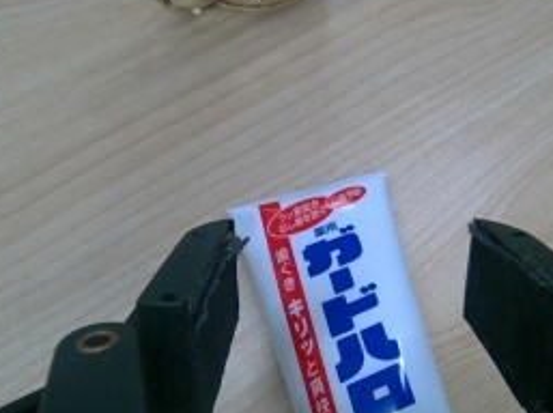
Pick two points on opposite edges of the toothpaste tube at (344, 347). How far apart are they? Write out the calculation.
True span ~ 4.5 cm
Edge pixels: (282, 365), (423, 325)
Apparent span = sqrt((423 - 282)**2 + (365 - 325)**2) = 147 px
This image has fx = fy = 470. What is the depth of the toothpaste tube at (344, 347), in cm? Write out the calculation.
Distance from the camera = focal length * true span / apparent span = 470 * 4.5 / 147 = 14.4 cm
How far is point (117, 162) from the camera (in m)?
0.19
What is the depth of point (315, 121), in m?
0.20
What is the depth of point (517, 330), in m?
0.08
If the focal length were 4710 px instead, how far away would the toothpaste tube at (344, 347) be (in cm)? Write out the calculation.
Distance from the camera = focal length * true span / apparent span = 4710 * 4.5 / 147 = 144.2 cm
